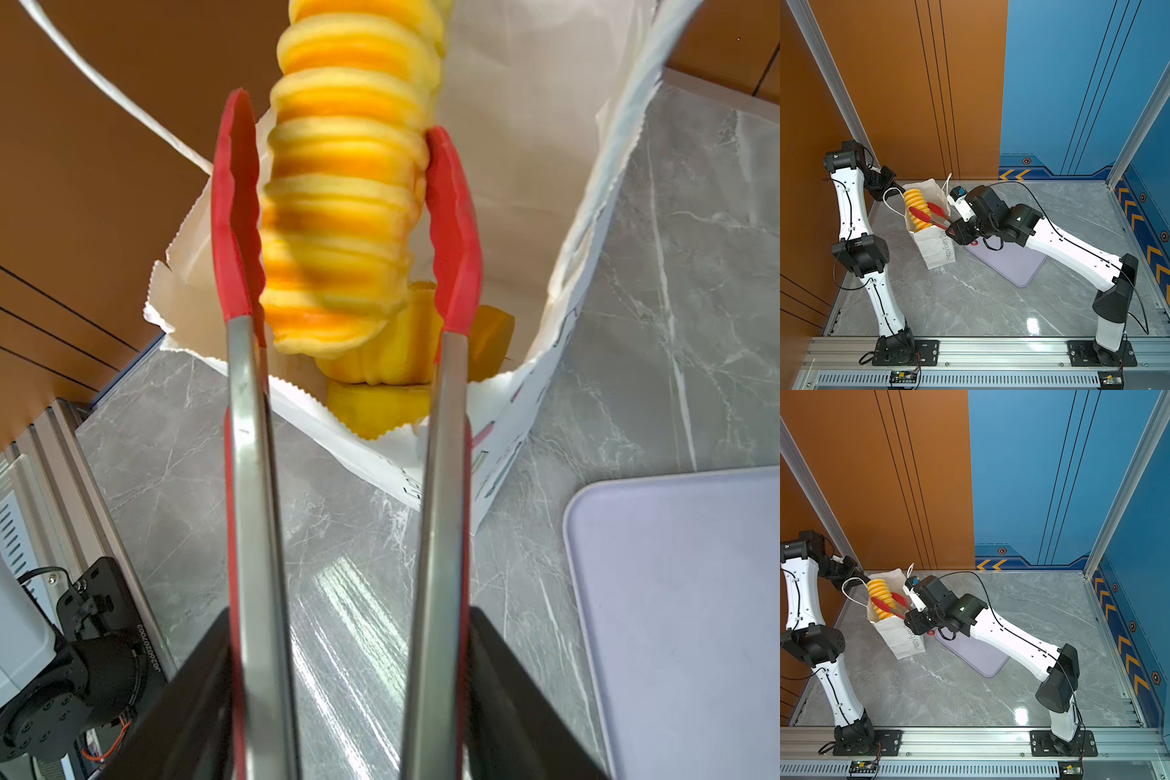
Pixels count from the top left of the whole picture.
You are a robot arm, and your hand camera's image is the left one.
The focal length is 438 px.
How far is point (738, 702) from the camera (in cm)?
26.9
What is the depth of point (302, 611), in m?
0.370
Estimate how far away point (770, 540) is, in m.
0.291
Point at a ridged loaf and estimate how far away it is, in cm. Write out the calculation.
Position in the image: (345, 222)
Edge pixels: (272, 164), (424, 185)
Span in the image = sqrt((424 - 272)^2 + (185 - 164)^2) = 153 px
Physical span: about 4.6 cm
Distance from the camera = focal length * physical span / span in the image = 438 * 4.6 / 153 = 13.2 cm
